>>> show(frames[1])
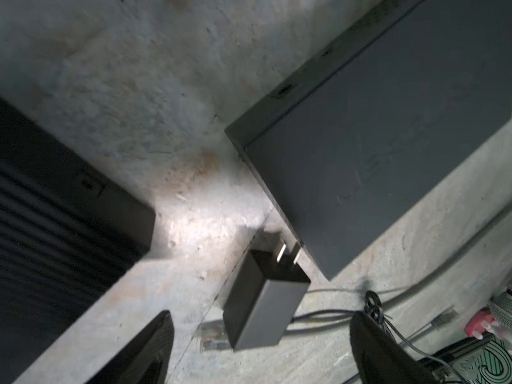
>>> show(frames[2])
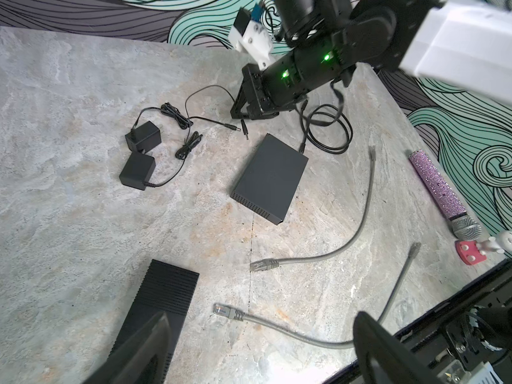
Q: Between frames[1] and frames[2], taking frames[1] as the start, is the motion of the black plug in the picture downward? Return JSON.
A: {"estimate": "no"}
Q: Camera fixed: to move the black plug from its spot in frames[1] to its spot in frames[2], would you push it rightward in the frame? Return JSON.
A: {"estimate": "no"}
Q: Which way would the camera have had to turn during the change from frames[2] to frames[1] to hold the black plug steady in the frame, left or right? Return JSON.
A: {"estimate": "right"}
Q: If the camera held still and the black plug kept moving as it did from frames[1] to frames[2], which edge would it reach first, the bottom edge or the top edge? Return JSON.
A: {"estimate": "the top edge"}
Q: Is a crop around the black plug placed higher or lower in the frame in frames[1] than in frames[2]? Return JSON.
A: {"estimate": "lower"}
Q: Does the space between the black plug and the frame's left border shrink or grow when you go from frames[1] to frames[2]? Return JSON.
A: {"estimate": "shrink"}
